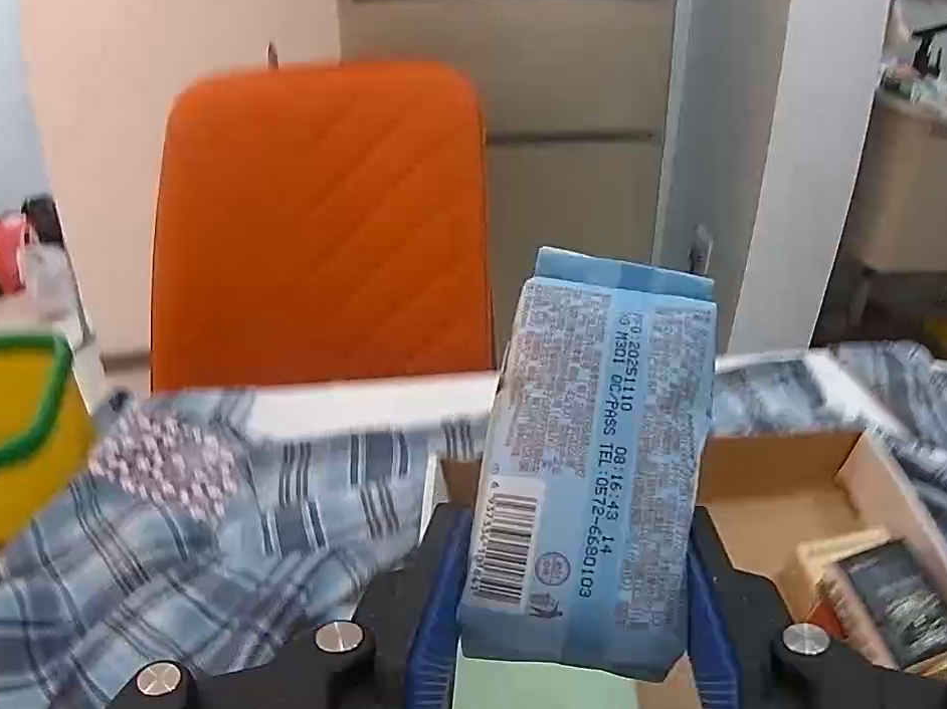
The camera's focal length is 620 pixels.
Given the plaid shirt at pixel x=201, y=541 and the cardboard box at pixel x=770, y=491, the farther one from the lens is the cardboard box.
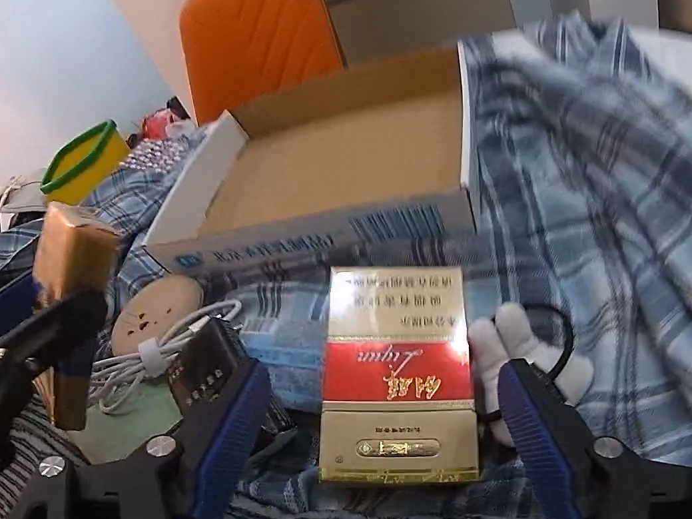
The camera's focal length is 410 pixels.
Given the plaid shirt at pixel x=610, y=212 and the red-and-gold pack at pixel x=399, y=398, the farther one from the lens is the plaid shirt.
